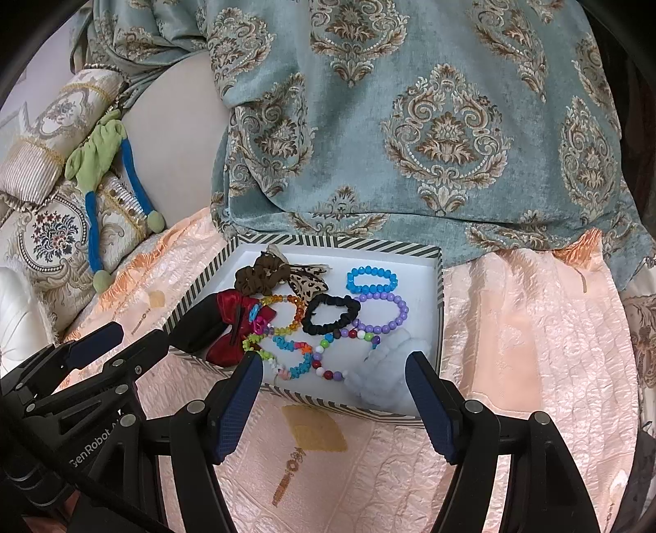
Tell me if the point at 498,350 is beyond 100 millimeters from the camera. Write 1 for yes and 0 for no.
1

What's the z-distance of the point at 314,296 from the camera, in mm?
315 millimeters

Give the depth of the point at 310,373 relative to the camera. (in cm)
25.1 centimeters

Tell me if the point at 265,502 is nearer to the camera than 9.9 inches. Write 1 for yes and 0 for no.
1

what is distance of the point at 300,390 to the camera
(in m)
0.239 meters

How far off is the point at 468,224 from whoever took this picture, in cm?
36.3 centimeters

